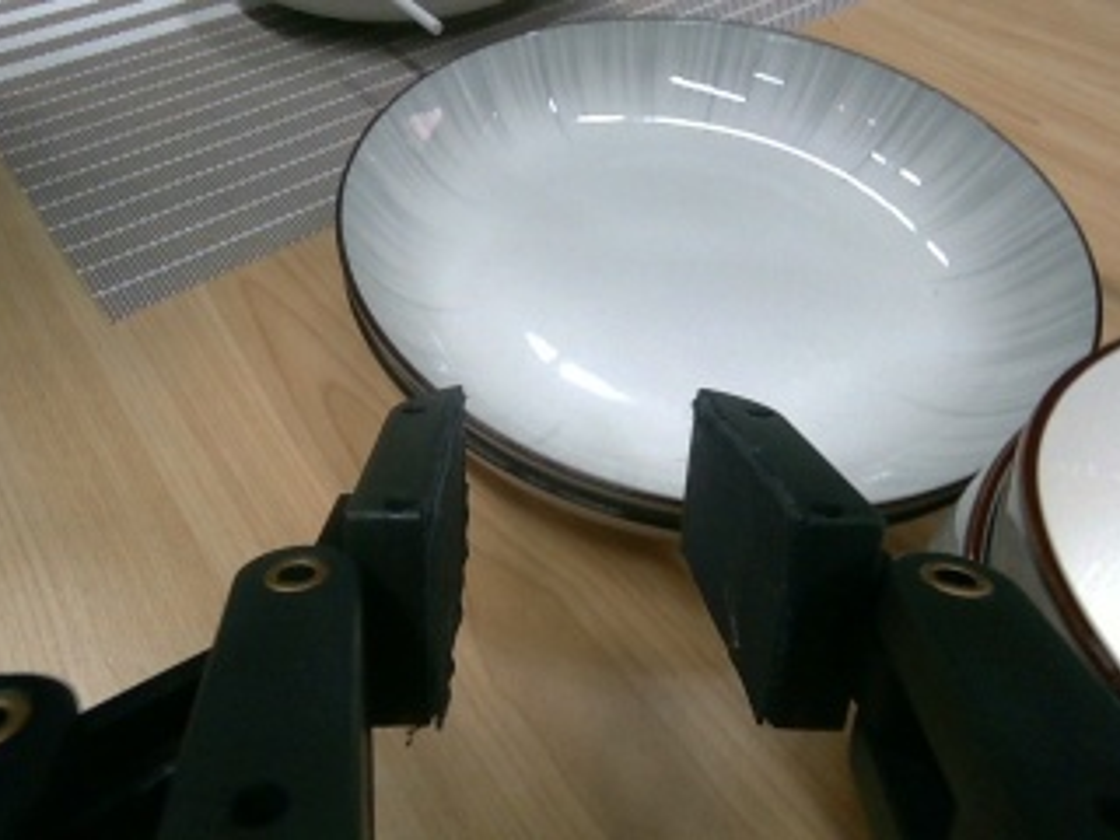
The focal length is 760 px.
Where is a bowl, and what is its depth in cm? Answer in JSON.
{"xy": [670, 208], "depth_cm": 22.9}
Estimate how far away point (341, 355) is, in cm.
20.7
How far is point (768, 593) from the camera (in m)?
0.08
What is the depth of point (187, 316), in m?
0.21
